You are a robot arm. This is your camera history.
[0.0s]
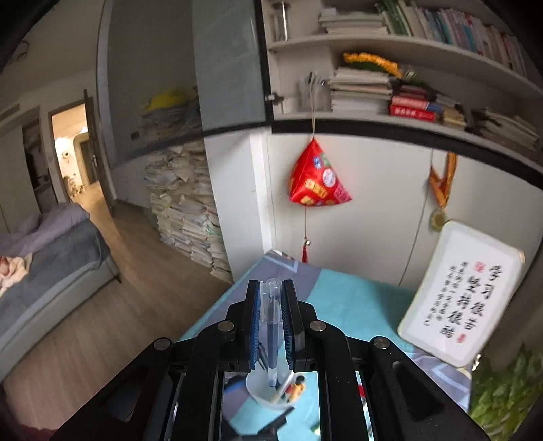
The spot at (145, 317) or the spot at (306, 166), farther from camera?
The spot at (145, 317).

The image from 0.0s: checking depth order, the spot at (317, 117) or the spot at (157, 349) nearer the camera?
The spot at (157, 349).

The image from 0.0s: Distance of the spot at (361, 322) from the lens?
Roughly 365 mm.

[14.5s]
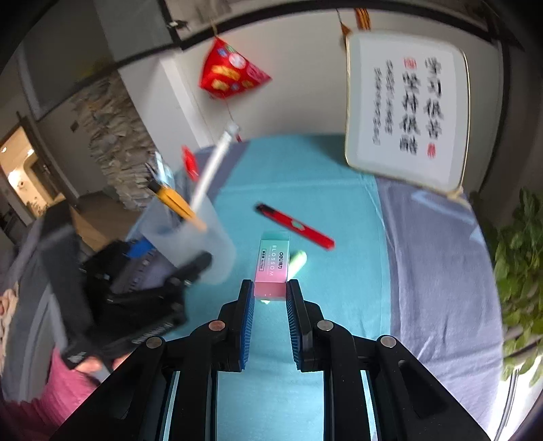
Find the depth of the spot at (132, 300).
Roughly 133 mm.

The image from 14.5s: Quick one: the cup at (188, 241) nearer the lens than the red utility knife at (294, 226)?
Yes.

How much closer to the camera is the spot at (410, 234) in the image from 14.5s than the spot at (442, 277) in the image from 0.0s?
59 mm.

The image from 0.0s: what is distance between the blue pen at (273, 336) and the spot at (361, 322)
Roughly 336 mm.

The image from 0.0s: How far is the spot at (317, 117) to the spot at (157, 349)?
Roughly 648 mm.

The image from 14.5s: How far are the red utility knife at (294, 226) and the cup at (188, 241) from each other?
Roughly 128 mm.

